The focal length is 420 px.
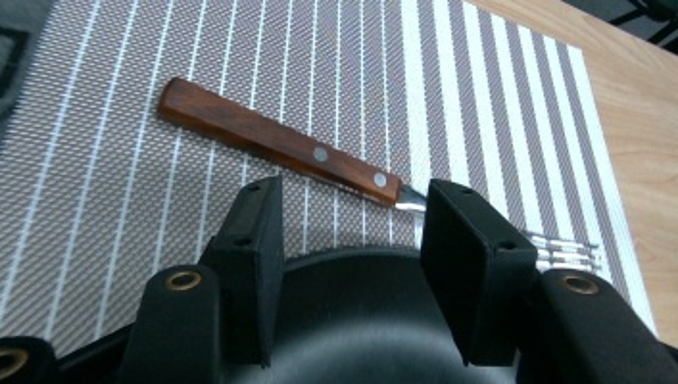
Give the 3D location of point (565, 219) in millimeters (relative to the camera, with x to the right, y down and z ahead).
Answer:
(121, 15, 228)

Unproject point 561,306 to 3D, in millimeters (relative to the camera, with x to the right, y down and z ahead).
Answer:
(35, 18, 66)

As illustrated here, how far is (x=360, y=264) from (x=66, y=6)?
0.478ft

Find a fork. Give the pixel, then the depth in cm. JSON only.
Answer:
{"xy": [294, 146], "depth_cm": 16.0}

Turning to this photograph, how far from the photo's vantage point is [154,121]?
0.496 feet

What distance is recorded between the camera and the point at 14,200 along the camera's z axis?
123 mm

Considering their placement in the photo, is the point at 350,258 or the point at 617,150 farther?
the point at 617,150

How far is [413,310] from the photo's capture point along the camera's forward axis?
15.0cm

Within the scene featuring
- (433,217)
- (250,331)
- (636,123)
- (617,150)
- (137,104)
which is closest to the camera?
(250,331)

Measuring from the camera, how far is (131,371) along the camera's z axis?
0.168 ft

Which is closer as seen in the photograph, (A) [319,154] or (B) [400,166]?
(A) [319,154]

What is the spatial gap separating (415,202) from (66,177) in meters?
0.135

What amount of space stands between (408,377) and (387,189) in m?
0.071

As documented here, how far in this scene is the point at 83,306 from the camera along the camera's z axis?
12.1 centimetres

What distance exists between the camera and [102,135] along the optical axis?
5.56 inches

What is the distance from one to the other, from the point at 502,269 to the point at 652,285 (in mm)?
224

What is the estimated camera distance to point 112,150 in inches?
5.55

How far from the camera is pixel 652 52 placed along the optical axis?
13.88 inches
